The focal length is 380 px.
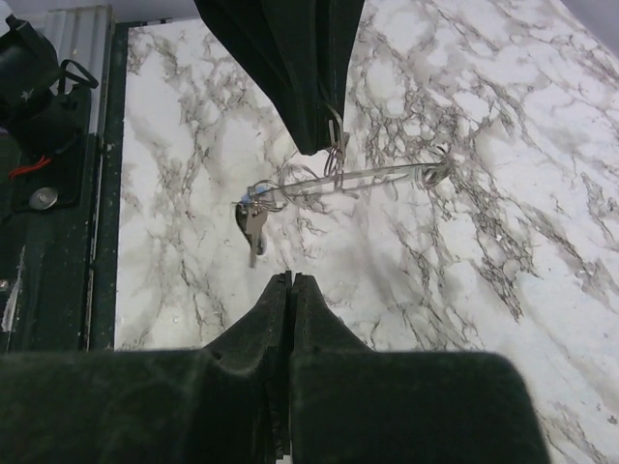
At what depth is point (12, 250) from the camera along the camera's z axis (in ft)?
1.277

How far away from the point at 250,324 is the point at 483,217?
38.3cm

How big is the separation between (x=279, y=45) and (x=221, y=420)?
11.9 centimetres

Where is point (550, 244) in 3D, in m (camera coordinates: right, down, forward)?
(0.254, 0.010, 0.401)

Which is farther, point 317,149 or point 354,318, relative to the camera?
point 354,318

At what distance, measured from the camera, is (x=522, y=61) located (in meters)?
0.549

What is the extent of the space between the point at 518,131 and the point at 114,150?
50.9cm

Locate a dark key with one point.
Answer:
(252, 225)

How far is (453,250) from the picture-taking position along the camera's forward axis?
1.298 ft

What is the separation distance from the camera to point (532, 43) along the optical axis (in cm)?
57.0

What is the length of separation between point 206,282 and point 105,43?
0.437 m

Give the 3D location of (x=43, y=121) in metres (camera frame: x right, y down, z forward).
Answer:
(-0.296, -0.125, 0.411)

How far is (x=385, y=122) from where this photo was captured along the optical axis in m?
0.485

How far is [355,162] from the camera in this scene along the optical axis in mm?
452

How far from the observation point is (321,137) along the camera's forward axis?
0.169 metres

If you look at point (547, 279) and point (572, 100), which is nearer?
point (547, 279)

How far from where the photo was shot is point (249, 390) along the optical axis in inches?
1.76

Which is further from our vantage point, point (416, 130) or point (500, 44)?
point (500, 44)
